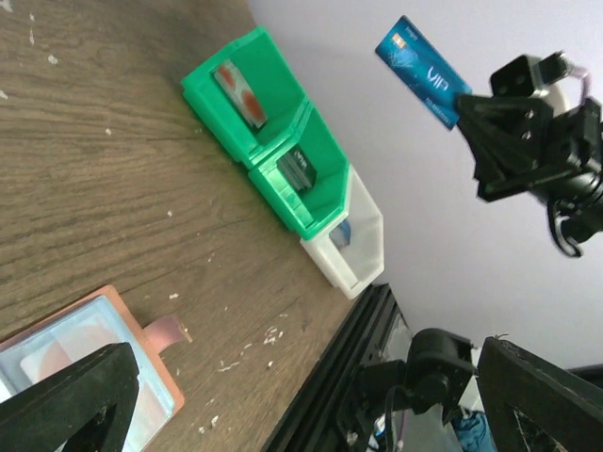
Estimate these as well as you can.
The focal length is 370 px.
Based on this wrist cam shot, is the blue credit card near (405,49) left of where the TCP is now? (Y/N) N.
Would the gripper still be short of the blue credit card near (405,49) after advancing 200 mm in the direction it points? (Y/N) Y.
How far vertically does the blue credit card near (405,49) sit from the gripper's forward line, in the gripper's own frame? Up 78 mm.
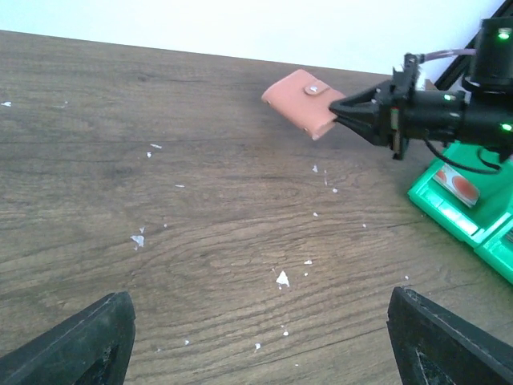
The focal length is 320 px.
Based on this wrist cam shot, is the card holder near (300,96) left of where the TCP is now? (Y/N) N.
Would the gripper still be short of the card holder near (300,96) after advancing 570 mm in the direction it points? (Y/N) N.
How far vertically does the card holder near (300,96) sit from the gripper's forward line, in the gripper's own frame? Up 11 mm.
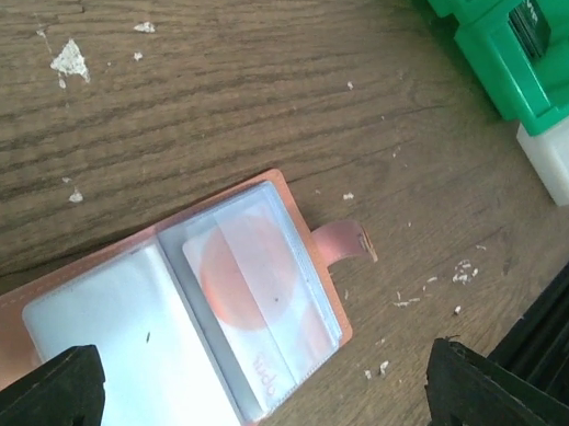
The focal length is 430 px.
Based on this wrist cam shot, is the card holder near (211,310) left of where the TCP is now? (Y/N) Y.
Would the gripper still be short of the card holder near (211,310) after advancing 40 mm in the direction it points? (Y/N) Y.
